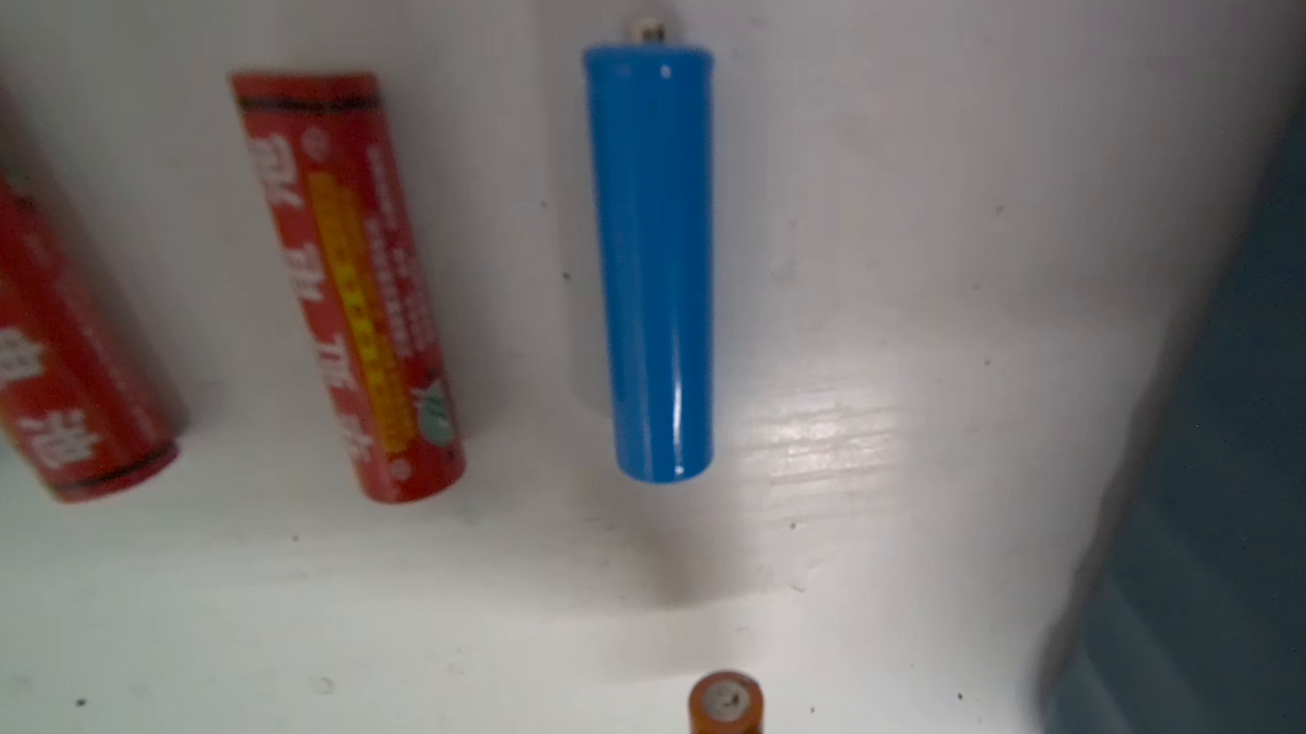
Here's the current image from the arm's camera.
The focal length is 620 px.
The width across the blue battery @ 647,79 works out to 1.3 centimeters.
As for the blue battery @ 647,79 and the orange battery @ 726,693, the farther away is the orange battery.
